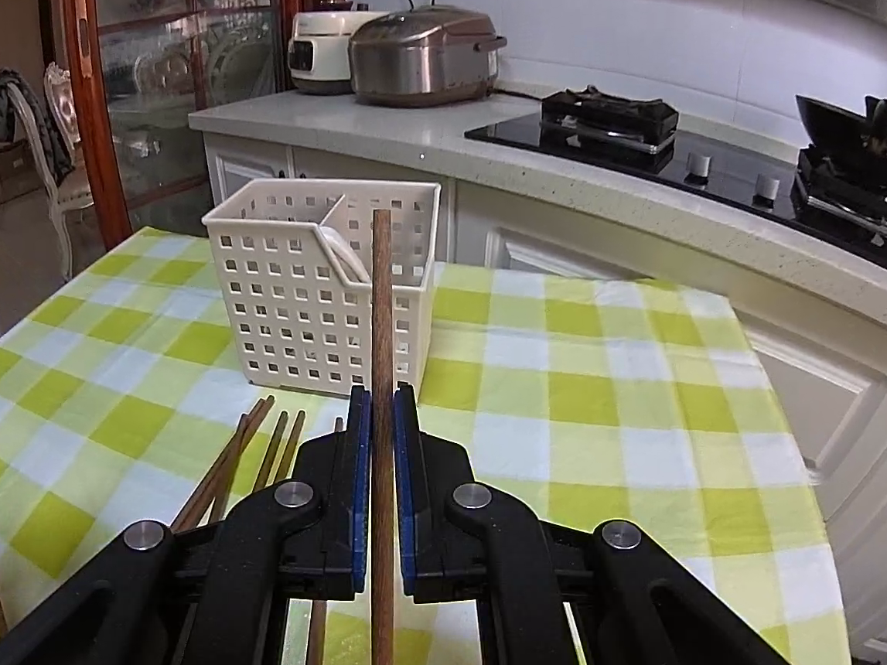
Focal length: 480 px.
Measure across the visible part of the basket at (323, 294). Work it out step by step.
Actual size ≈ 16.1 cm
Opposite edges: (317, 391), (324, 180)
Size in the image = √((324 - 317)² + (391 - 180)²) = 211 px
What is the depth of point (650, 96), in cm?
88.7
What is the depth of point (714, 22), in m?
0.704
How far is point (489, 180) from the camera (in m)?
0.603
